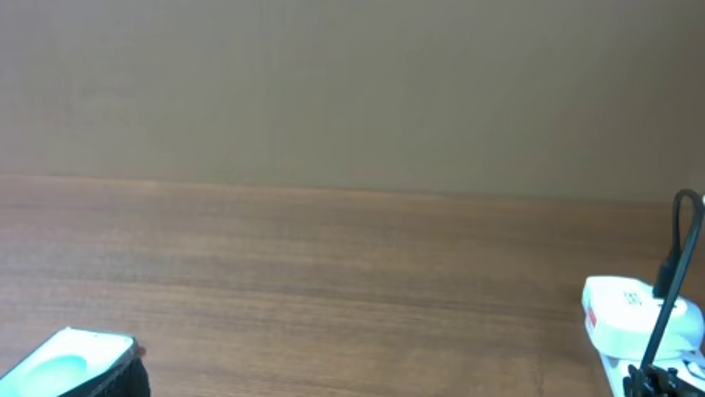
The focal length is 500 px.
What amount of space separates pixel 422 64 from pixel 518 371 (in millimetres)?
363

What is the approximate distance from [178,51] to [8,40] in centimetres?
22.1

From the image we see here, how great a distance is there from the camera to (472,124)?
59.5 centimetres

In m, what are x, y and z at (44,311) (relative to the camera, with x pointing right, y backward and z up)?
(-0.257, -0.436, -0.095)

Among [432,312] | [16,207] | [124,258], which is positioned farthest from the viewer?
[16,207]

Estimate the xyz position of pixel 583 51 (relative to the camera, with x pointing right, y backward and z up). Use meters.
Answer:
(0.257, -0.540, 0.164)

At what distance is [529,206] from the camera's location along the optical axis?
0.594 meters

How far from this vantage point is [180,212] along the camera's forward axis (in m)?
0.607

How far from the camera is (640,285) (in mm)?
336

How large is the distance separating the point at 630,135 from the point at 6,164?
32.51 inches

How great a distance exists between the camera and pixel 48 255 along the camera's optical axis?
524mm

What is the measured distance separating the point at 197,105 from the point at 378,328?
397 millimetres

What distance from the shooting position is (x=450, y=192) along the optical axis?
25.05 inches

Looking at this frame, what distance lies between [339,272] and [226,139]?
0.916ft

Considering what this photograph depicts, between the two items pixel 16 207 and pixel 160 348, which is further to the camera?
pixel 16 207

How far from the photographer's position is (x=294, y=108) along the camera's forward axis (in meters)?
0.626

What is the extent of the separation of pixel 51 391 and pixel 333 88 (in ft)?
1.347

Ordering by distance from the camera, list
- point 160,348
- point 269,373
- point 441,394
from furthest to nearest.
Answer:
point 160,348 > point 269,373 > point 441,394

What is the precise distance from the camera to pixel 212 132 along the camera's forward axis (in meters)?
0.659

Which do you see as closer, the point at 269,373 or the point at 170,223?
the point at 269,373

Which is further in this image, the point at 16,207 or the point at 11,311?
the point at 16,207

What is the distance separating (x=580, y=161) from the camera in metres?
0.591

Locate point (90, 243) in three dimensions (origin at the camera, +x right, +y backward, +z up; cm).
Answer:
(-27.2, -54.2, -4.7)
